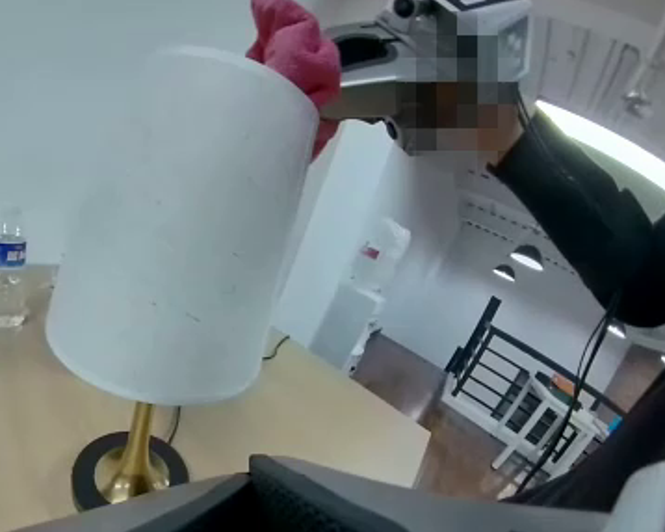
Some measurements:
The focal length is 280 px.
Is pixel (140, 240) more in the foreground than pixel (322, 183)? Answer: Yes
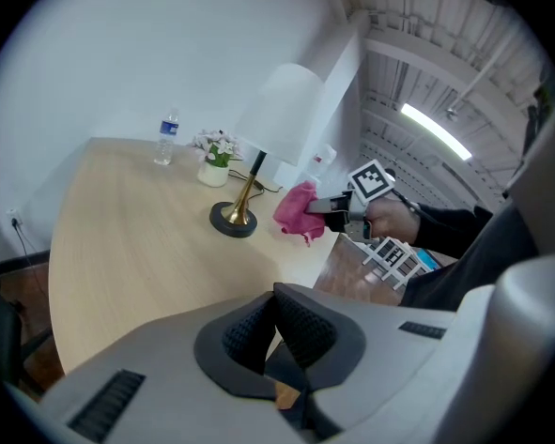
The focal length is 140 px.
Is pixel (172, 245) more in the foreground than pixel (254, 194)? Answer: Yes
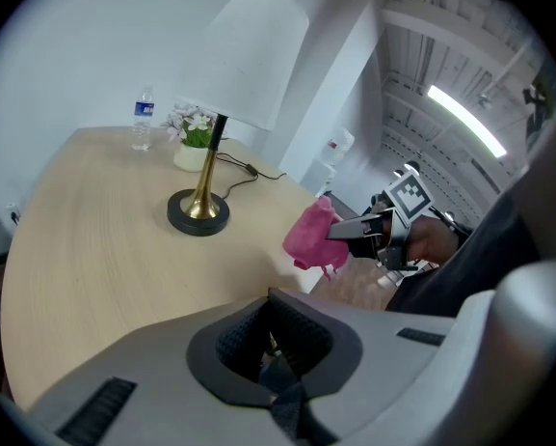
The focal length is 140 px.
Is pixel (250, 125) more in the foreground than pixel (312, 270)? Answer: No
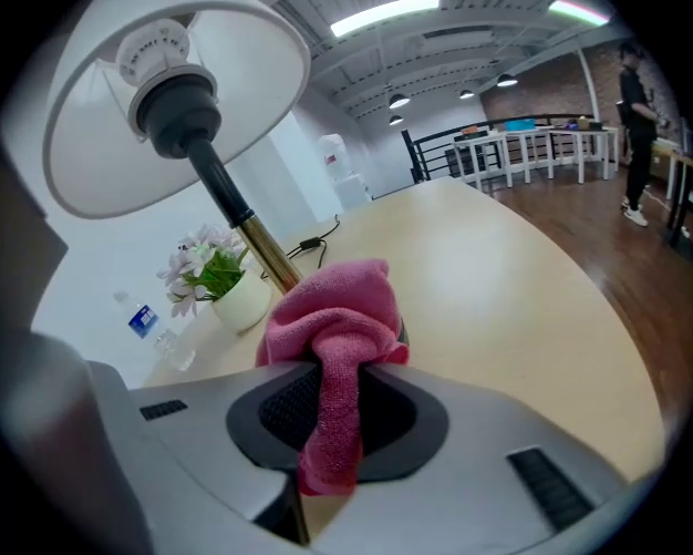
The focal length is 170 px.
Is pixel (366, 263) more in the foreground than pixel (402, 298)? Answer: Yes
